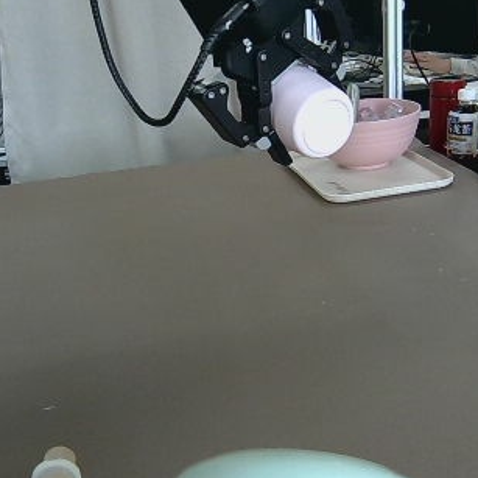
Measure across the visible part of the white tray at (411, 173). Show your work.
Real span ≈ 24.2 cm
Edge pixels: (304, 179), (452, 173)
Span in pixels = √((452 − 304)² + (179 − 173)²) = 148 px
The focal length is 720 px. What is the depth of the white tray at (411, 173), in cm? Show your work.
Depth = focal length × real span / span in pixels = 720 × 24.2 / 148 = 117.7 cm
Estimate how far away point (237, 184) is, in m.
1.26
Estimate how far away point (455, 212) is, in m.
1.03
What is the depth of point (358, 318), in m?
0.77
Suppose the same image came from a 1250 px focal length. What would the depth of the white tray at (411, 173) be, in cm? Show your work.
Depth = focal length × real span / span in pixels = 1250 × 24.2 / 148 = 204.4 cm
